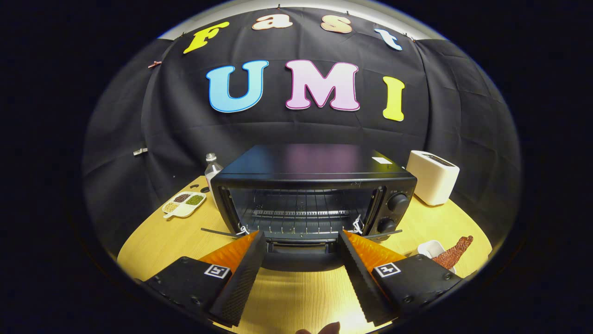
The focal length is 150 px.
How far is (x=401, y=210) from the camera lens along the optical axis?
0.690 ft

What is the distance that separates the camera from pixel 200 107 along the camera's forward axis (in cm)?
58.5

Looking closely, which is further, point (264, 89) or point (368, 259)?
point (264, 89)

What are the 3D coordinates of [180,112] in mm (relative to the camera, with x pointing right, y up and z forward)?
(-659, 380, 561)

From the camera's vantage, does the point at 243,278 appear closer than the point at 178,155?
Yes

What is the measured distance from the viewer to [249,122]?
0.656 m

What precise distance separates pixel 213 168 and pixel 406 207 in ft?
1.464

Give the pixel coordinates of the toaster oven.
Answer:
[315,199]

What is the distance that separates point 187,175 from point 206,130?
320 millimetres

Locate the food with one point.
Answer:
(455, 252)

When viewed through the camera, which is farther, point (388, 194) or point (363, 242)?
point (388, 194)

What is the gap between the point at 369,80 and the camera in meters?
0.575

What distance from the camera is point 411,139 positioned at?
725 millimetres

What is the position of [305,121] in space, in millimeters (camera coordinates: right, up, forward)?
(20, 276, 667)

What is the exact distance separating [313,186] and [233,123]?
0.638m

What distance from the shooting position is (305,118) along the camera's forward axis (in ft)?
2.171

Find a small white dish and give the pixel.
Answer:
(431, 249)

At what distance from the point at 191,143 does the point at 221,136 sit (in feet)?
0.656

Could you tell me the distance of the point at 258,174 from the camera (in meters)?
0.218

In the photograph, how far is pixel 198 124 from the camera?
62.0 centimetres
